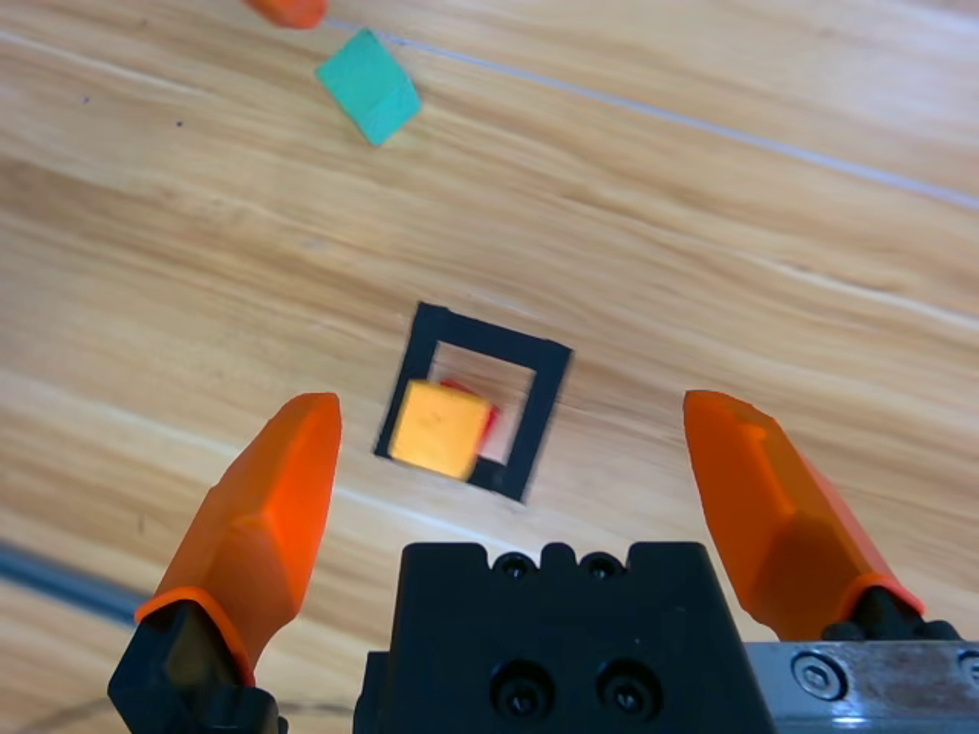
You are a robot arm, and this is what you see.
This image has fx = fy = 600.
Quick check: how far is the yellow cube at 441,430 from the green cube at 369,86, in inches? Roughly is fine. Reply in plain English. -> roughly 8 inches
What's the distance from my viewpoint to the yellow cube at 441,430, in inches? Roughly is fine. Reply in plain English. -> Around 12 inches.
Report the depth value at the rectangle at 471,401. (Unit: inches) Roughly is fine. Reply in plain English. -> It's roughly 12 inches from the lens.
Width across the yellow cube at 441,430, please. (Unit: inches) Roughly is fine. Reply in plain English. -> That'd be about 2 inches.
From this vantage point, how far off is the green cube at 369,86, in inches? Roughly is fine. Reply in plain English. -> That's 13 inches.
